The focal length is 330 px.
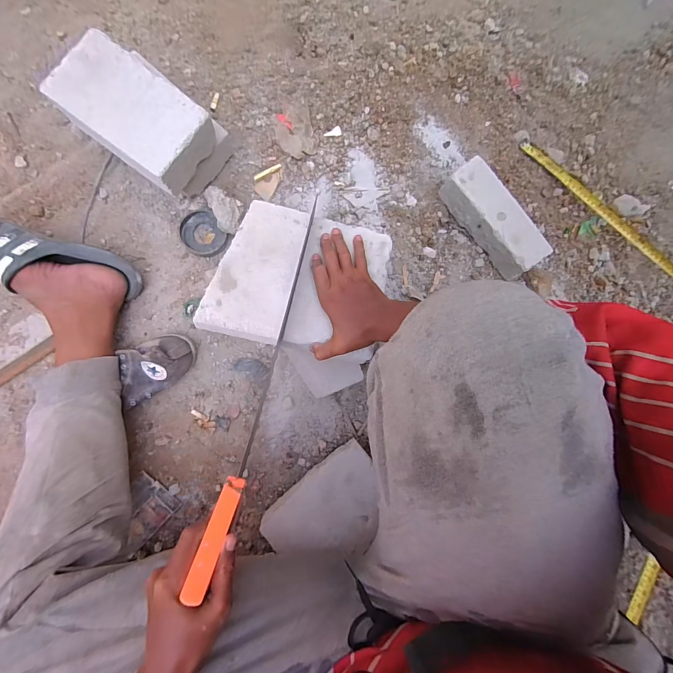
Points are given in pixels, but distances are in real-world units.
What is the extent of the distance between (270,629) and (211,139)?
67.8 cm

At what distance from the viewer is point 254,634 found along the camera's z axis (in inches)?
14.66

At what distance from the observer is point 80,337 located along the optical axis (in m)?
0.51

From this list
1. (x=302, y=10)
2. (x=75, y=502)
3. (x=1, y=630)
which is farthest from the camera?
(x=302, y=10)

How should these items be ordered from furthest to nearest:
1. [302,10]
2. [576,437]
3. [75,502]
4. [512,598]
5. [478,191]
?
[302,10]
[478,191]
[75,502]
[512,598]
[576,437]

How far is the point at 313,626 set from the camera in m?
0.37

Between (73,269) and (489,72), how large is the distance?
0.88 m

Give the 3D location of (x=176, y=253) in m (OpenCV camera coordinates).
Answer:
(-0.295, -0.152, 0.613)

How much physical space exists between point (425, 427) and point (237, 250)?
0.39 meters

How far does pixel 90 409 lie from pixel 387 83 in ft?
2.62

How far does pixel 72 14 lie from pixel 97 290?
22.28 inches

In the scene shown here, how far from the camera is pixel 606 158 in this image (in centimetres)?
74.4

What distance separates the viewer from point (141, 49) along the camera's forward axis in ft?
2.12

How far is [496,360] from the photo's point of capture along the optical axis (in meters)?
0.17

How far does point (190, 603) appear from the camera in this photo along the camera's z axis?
315mm

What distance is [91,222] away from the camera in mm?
602

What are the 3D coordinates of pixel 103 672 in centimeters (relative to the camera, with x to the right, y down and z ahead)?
(-24.4, 35.2, 35.0)

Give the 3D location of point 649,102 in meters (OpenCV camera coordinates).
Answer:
(0.726, -0.544, 0.773)

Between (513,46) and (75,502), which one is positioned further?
(513,46)

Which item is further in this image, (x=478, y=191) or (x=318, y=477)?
(x=478, y=191)

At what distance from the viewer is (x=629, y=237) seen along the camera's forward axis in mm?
682

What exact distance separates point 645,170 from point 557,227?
0.28 metres

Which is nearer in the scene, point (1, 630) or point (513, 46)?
point (1, 630)
